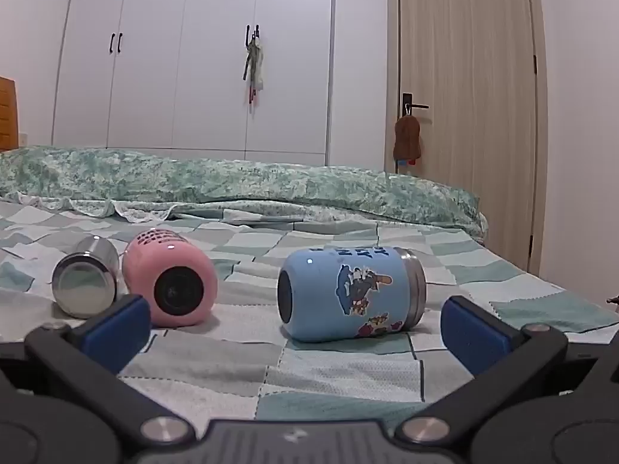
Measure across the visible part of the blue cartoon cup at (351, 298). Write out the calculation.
Actual size ≈ 7.6 cm
Opposite edges: (350, 249), (353, 337)
Apparent size = √((353 − 350)² + (337 − 249)²) = 88 px
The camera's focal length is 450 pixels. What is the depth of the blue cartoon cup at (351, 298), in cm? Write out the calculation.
Distance from the camera = focal length × actual size ÷ apparent size = 450 × 7.6 ÷ 88 = 38.9 cm
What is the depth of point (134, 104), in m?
2.470
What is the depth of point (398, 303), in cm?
36.6
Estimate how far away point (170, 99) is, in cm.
244.4
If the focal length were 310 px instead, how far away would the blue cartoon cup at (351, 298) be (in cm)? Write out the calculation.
Distance from the camera = focal length × actual size ÷ apparent size = 310 × 7.6 ÷ 88 = 26.8 cm
